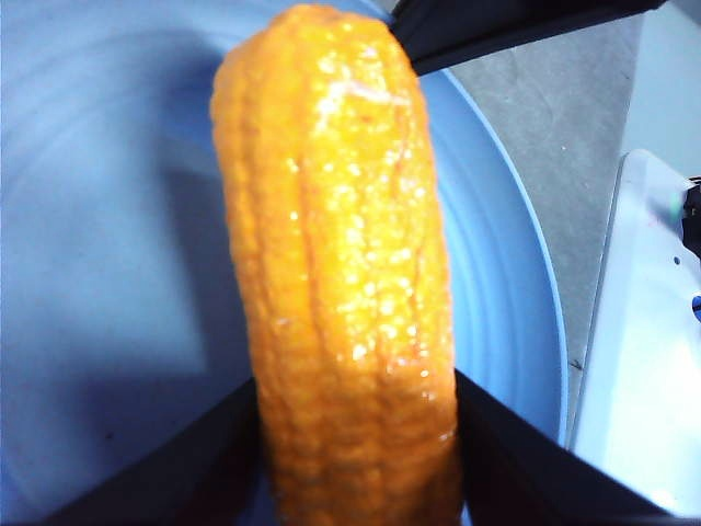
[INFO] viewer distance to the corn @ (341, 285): 3.7 in
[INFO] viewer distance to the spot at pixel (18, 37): 5.3 in
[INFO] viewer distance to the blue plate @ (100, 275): 5.9 in
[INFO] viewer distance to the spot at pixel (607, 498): 2.8 in
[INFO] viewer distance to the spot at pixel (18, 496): 5.0 in
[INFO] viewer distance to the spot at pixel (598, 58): 15.4 in
